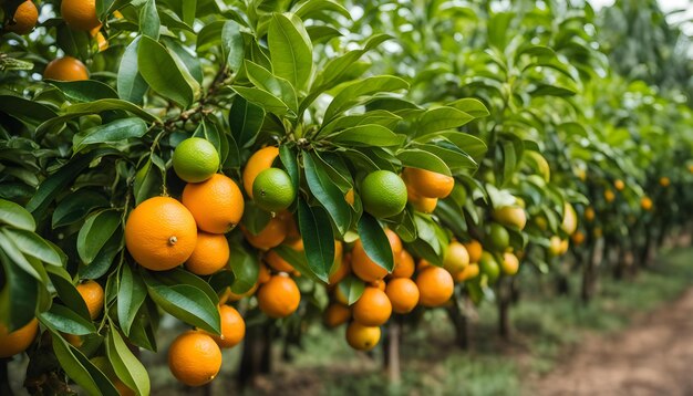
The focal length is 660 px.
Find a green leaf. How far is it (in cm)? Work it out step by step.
Position in the image: (317, 239)
Edge pixels: (302, 199), (326, 281)
Apparent size = √((326 - 302)² + (281 - 199)²) = 85 px
True size ≈ 9.3 cm
Distance from the camera = focal length · true size / apparent size = 660 · 9.3 / 85 = 72.2 cm
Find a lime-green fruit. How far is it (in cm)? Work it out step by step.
Position in the image: (383, 194)
Edge pixels: (373, 172), (393, 215)
Apparent size = √((393 - 373)² + (215 - 172)²) = 47 px
True size ≈ 5.0 cm
Distance from the camera = focal length · true size / apparent size = 660 · 5.0 / 47 = 70.2 cm
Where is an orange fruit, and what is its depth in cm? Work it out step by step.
Position in the image: (161, 233)
Edge pixels: (158, 197), (162, 270)
Apparent size = √((162 - 158)² + (270 - 197)²) = 73 px
True size ≈ 7.3 cm
Distance from the camera = focal length · true size / apparent size = 660 · 7.3 / 73 = 66.0 cm
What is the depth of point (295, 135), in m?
0.76
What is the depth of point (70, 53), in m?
0.85
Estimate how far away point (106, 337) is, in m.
0.66
